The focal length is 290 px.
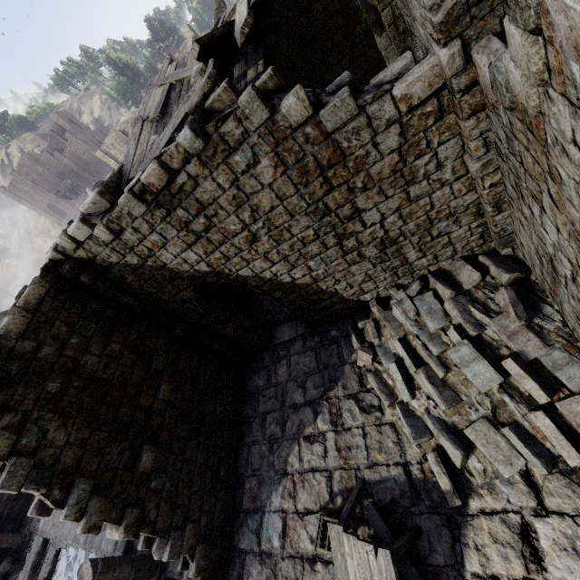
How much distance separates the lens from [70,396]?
653 centimetres

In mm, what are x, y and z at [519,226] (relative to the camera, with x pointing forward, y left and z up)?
(5137, -4069, 1132)

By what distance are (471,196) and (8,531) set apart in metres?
29.0

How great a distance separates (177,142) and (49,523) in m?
20.3

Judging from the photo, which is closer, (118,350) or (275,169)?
(275,169)

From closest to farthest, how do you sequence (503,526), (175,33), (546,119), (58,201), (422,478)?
(546,119) < (503,526) < (422,478) < (58,201) < (175,33)

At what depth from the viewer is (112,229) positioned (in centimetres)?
644

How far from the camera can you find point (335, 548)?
5.62 meters

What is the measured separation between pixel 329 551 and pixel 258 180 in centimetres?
744

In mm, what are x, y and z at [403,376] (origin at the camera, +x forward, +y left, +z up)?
(6445, -2528, -1924)

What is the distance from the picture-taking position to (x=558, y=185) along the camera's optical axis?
288cm

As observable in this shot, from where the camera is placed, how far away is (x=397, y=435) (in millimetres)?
6582

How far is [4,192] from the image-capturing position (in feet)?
206

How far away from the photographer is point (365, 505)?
634cm

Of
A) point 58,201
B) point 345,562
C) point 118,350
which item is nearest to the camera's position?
point 345,562

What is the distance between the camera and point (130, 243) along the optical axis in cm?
674

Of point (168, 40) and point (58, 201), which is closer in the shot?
point (58, 201)

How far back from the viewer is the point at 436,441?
588 centimetres

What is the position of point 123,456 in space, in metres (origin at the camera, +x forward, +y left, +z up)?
(6.93, 3.97, -3.97)

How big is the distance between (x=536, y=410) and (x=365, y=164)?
202 inches

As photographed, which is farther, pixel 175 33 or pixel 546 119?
pixel 175 33

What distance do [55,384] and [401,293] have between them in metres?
8.28

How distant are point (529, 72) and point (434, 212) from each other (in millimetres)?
3806
